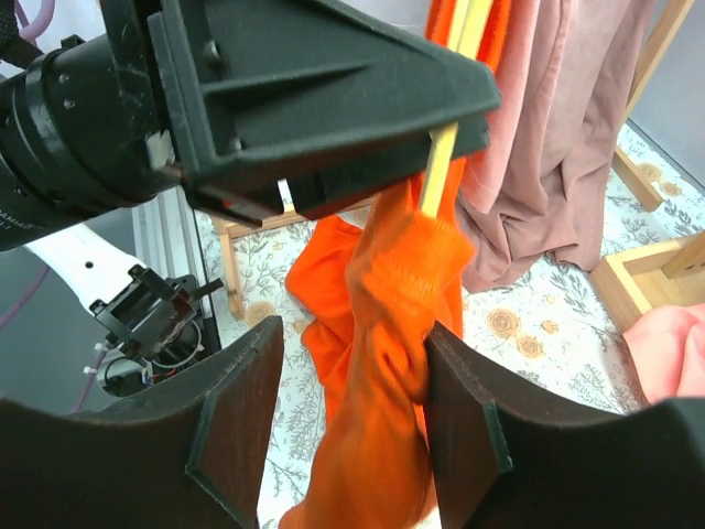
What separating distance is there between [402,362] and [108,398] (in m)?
0.508

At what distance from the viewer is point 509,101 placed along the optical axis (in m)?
0.346

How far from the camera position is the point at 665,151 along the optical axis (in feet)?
2.241

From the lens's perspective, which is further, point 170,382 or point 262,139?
point 262,139

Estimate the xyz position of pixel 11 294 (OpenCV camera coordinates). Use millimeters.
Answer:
(-472, 35, 591)

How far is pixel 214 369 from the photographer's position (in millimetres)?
94

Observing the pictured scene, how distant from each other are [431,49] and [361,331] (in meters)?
0.082

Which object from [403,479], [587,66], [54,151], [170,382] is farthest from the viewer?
[587,66]

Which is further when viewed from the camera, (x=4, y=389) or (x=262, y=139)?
(x=4, y=389)

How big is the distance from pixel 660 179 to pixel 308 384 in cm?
59.3

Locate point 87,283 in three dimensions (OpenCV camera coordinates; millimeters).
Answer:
(-245, 13, 396)

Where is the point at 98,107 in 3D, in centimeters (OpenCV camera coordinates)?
(-8.2, -5.2, 13.9)

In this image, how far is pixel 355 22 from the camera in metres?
0.121

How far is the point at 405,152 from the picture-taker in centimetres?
16.0

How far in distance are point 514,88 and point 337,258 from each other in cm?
30.1

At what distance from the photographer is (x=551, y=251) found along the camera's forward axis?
1.897 feet

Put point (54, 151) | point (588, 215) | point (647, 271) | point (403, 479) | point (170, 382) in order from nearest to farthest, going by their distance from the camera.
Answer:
1. point (170, 382)
2. point (403, 479)
3. point (54, 151)
4. point (647, 271)
5. point (588, 215)

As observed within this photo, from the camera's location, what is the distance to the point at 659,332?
17.88 inches

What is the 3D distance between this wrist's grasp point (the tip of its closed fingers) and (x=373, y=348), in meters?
0.032

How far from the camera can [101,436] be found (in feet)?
0.147

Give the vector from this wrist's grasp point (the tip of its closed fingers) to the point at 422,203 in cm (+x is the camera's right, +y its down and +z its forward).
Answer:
(2.2, -3.9, -2.1)

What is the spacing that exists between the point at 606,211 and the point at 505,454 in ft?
2.157

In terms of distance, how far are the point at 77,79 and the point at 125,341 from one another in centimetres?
31.9

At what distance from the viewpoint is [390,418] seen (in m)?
0.115

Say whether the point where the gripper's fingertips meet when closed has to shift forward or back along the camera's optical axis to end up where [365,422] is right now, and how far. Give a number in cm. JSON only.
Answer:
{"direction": "back", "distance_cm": 3.3}

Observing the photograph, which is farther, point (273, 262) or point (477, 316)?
point (273, 262)

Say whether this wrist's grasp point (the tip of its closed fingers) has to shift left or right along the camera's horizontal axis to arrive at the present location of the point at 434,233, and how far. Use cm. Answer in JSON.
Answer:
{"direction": "right", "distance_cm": 2.5}
